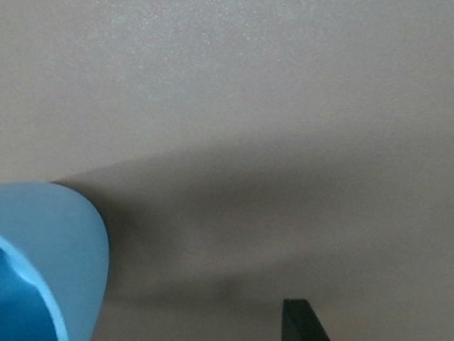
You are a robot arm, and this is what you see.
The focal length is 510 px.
Prompt: Where does the blue cup lie vertically with respect to the gripper's line of approach, according to the wrist camera (millimeters)?
Response: 31 mm up.

Prompt: how far left or right do the fingers have to go to be in line with the blue cup
[millimeters]
Response: 28 mm to the left.

